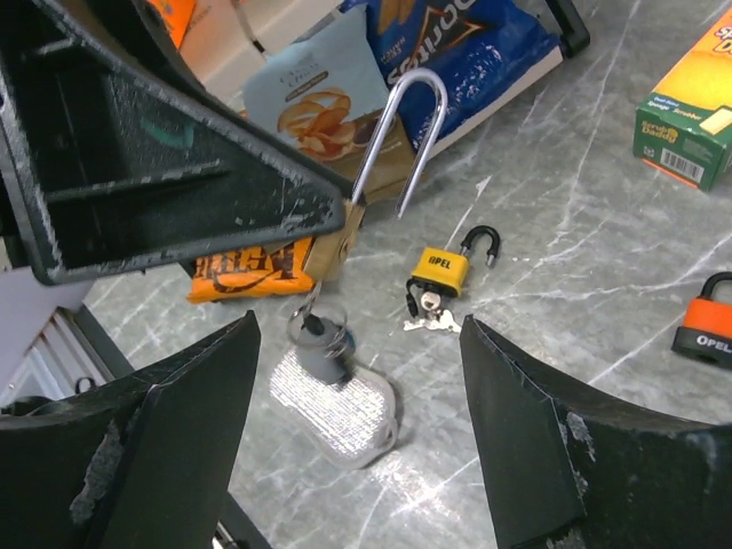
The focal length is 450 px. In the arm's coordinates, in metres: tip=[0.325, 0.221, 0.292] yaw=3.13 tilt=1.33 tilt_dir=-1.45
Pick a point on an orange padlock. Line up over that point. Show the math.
Orange padlock: at (702, 337)
Going straight down, the gripper lands at: (522, 416)
Gap right in the picture ≈ 0.136 m
Gap up in the picture ≈ 0.046 m
Picture right, in the arm's axes = (cos(yaw), sin(yaw)) = (cos(3.13), sin(3.13)) = (-1.000, 0.012)
Picture up, in the arm's axes = (-sin(yaw), cos(yaw)) = (-0.012, -1.000)
Move = gap right × picture right + gap up × picture up = 0.136 × (-1.000, 0.012) + 0.046 × (-0.012, -1.000) = (-0.137, -0.044) m
New position = tip + move = (0.325, 0.221) + (-0.137, -0.044) = (0.188, 0.177) m
Distance to move = √((-0.137)² + (-0.044)²) = 0.144 m
Lined up to begin with (within 0.02 m)? 0.144 ≥ 0.02, so no
